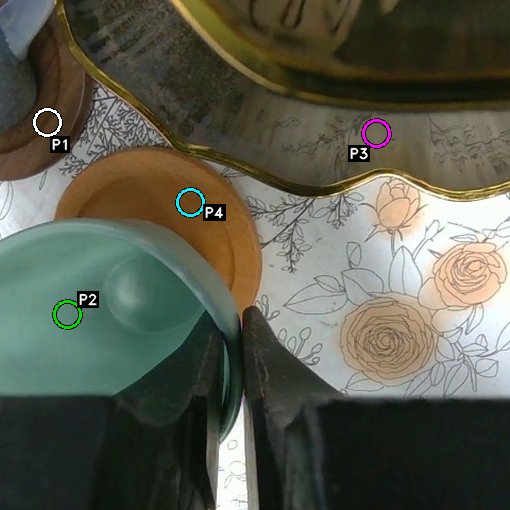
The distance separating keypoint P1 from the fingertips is 105 millimeters.
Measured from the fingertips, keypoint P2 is 60 millimeters away.
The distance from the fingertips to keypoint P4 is 55 millimeters.
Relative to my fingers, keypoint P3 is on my right.
